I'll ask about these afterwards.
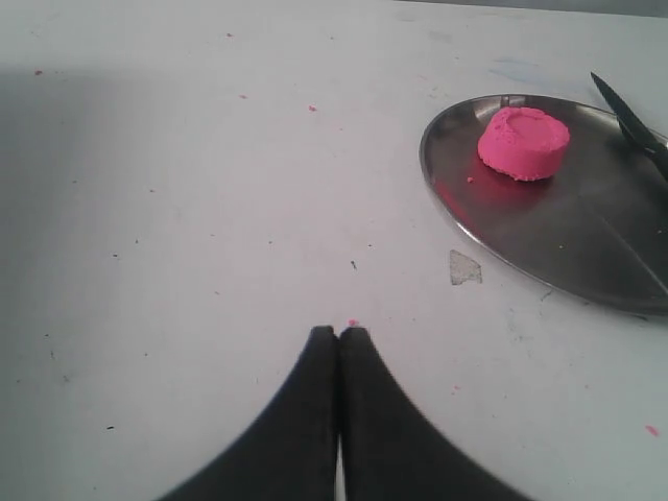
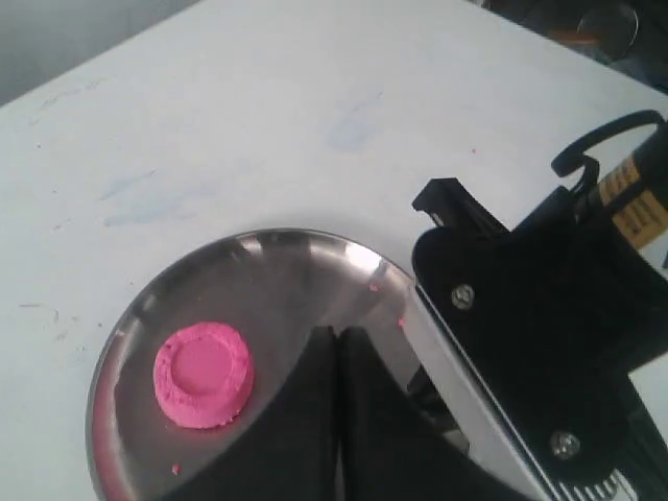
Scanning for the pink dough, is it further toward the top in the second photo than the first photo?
no
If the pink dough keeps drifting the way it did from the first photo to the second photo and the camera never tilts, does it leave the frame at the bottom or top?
bottom
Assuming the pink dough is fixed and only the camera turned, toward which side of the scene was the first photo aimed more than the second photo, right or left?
left
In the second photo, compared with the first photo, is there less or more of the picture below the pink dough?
less
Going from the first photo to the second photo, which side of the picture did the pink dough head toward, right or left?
left
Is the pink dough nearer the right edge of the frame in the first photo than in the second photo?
yes
